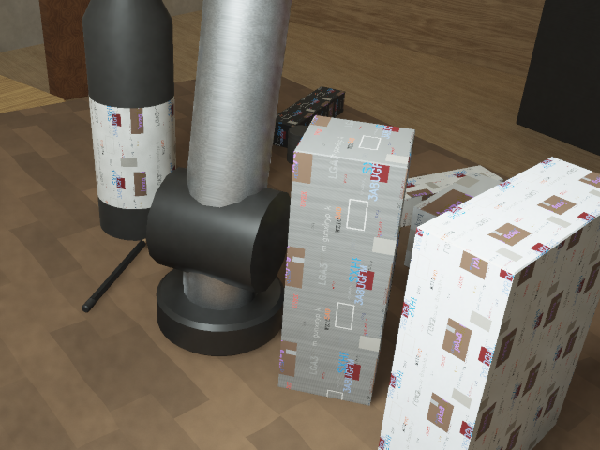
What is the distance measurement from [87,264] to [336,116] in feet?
1.817

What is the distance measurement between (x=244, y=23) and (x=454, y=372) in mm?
295

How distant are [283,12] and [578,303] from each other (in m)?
0.303

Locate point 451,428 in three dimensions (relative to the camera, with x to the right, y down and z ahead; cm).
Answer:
(9.2, 12.4, 41.9)

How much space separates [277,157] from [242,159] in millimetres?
436

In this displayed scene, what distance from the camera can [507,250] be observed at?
0.371 m

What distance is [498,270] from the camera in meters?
0.358

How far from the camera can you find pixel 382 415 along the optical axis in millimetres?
557

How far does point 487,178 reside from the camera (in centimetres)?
79.2

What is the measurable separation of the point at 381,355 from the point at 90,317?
27.2cm

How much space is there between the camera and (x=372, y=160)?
464 mm

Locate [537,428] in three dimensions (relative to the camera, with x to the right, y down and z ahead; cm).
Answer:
(18.1, 15.5, 52.2)

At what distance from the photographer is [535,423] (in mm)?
510

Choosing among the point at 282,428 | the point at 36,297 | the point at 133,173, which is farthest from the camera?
the point at 133,173

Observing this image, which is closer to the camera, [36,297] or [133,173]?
[36,297]

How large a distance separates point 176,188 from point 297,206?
0.137 metres

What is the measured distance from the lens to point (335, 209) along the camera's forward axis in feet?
1.592

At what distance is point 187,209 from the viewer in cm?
56.9

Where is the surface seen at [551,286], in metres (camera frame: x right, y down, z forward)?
(0.148, 0.036, 0.405)

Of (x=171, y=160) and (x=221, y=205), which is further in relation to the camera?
(x=171, y=160)

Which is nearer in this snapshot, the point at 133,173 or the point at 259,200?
the point at 259,200

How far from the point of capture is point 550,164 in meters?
0.477

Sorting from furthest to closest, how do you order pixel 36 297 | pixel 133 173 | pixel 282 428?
pixel 133 173 → pixel 36 297 → pixel 282 428
